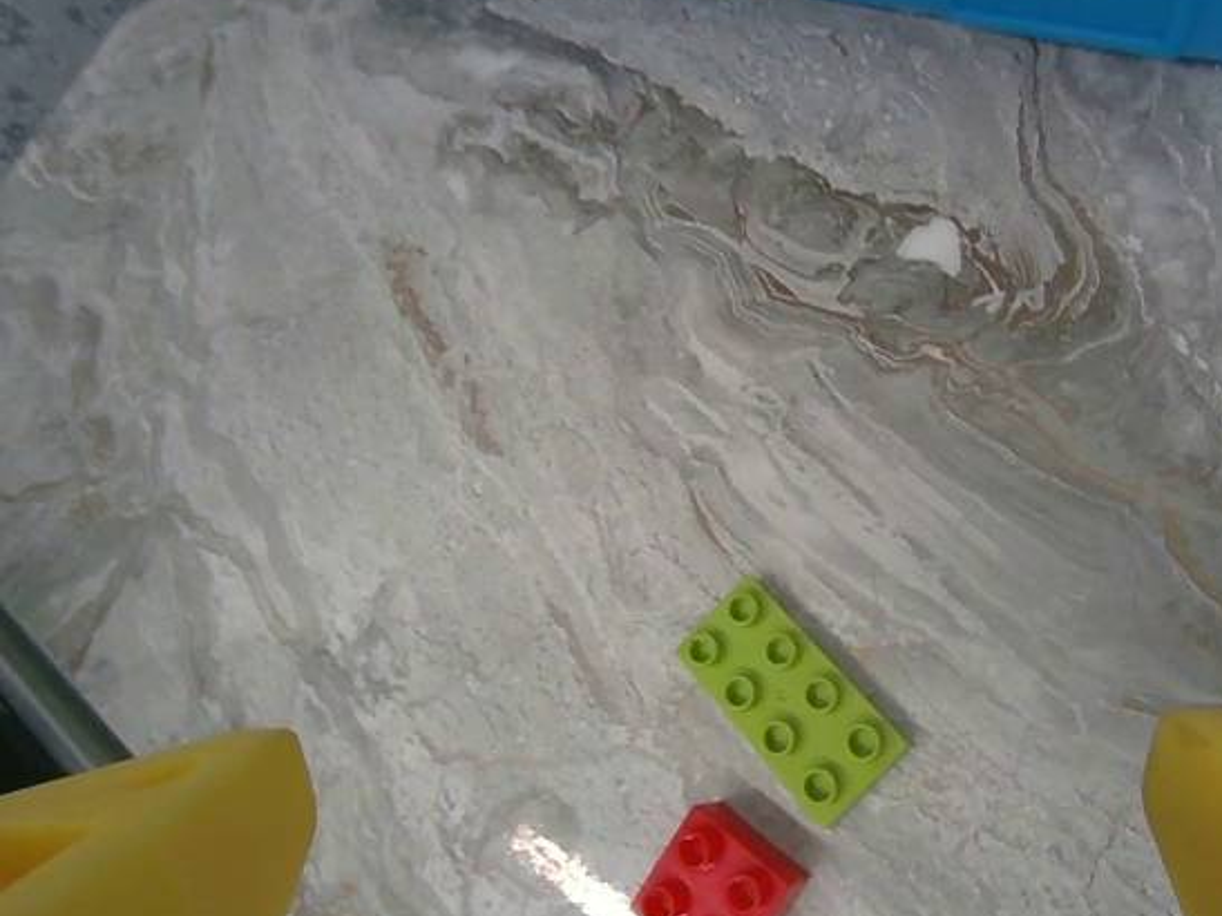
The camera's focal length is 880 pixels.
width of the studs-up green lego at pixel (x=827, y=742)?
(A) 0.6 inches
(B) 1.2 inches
(B) 1.2 inches

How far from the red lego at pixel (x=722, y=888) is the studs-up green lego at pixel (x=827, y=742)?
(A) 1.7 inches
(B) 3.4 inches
(A) 1.7 inches

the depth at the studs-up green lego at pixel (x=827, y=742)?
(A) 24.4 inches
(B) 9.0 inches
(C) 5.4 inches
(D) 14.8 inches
(B) 9.0 inches

